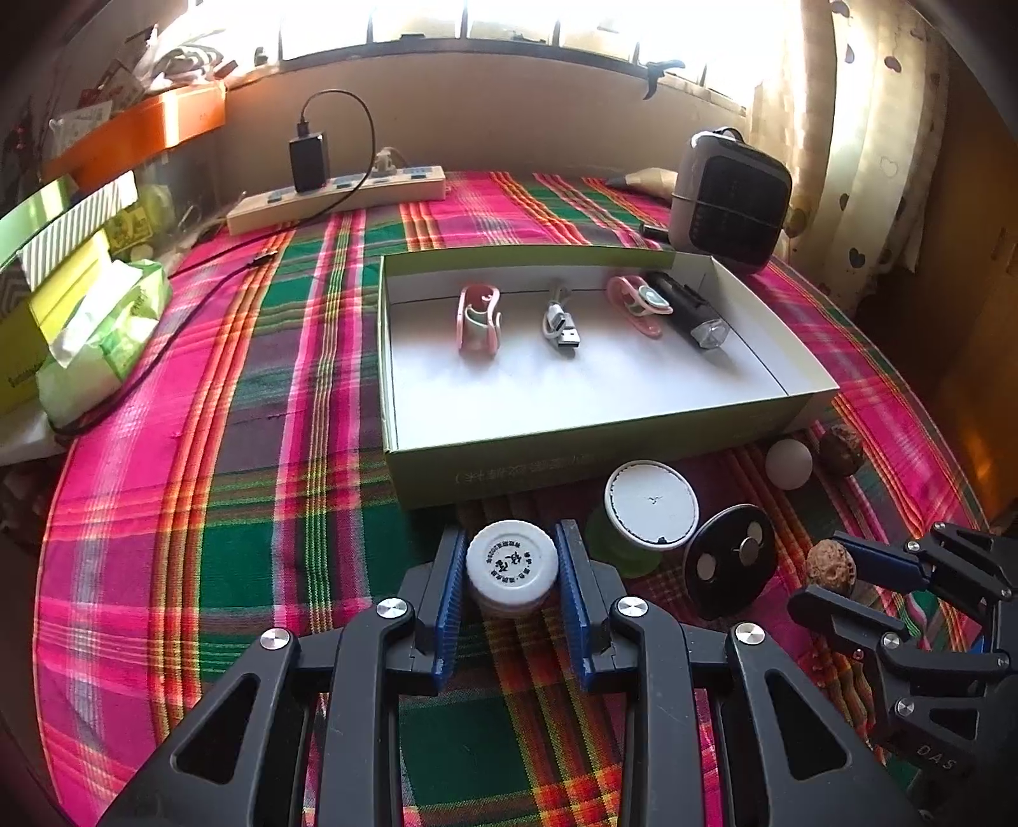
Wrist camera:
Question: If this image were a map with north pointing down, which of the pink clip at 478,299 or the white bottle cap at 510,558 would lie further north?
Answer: the white bottle cap

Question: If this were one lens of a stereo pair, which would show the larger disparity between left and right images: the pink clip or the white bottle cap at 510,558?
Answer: the white bottle cap

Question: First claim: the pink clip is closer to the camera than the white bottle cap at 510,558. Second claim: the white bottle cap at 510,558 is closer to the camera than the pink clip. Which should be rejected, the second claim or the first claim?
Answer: the first claim

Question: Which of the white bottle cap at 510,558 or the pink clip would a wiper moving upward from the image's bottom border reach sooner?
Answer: the white bottle cap

